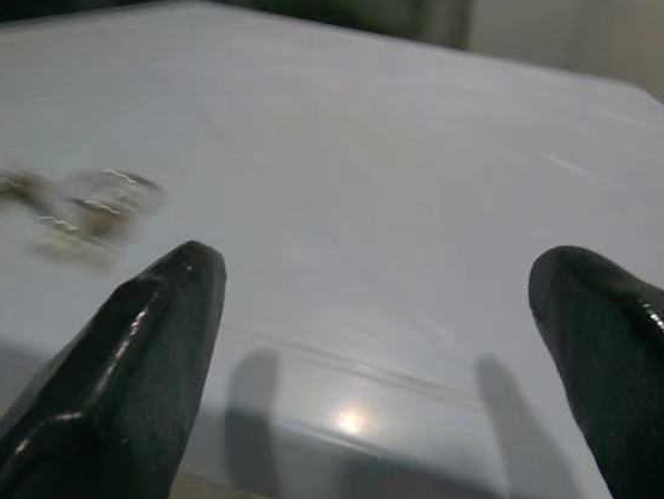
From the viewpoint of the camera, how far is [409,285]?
23.3 centimetres

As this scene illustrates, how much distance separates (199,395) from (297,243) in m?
0.17

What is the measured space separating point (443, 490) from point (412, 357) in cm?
5.3

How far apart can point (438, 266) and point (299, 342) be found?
9.2 cm

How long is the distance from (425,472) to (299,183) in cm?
20.1

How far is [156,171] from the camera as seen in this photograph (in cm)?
29.6

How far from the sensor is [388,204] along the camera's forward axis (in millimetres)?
302

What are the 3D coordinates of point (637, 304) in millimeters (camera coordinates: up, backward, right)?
(-8, -71, 45)

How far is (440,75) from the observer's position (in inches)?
26.48

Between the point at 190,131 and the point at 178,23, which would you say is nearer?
the point at 190,131

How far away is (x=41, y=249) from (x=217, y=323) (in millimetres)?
161

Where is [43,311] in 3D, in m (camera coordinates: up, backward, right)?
(-0.024, -0.192, -0.112)

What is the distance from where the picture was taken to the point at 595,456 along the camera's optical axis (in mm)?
80

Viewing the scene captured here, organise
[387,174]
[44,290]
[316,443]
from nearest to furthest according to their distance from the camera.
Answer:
[316,443] < [44,290] < [387,174]

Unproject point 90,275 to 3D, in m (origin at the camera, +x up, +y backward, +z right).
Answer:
(-0.011, -0.211, -0.104)

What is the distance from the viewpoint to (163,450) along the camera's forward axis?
0.236 ft

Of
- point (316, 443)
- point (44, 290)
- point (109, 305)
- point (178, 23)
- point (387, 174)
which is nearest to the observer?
point (109, 305)

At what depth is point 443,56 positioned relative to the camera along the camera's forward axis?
0.78 metres

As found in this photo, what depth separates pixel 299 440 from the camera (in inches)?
6.15

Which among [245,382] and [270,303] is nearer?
[245,382]

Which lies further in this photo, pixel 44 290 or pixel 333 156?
pixel 333 156

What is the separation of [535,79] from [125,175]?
64.7 centimetres

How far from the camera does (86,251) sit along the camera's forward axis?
224 millimetres
